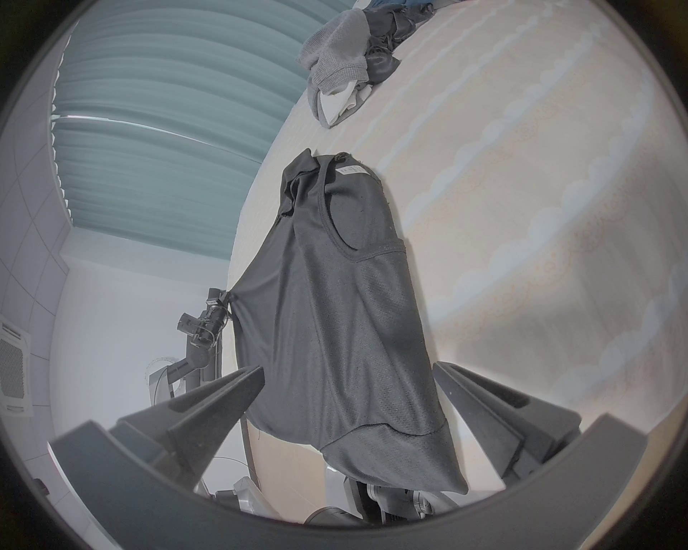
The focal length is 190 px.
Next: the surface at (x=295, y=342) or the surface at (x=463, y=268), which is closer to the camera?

the surface at (x=463, y=268)

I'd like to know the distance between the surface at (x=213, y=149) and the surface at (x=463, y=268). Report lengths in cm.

187.4 cm

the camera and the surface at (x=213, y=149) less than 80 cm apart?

no

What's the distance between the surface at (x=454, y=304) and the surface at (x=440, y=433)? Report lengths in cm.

8.1 cm

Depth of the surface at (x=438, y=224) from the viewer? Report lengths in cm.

12.2 cm

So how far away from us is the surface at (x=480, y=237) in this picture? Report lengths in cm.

9.8 cm

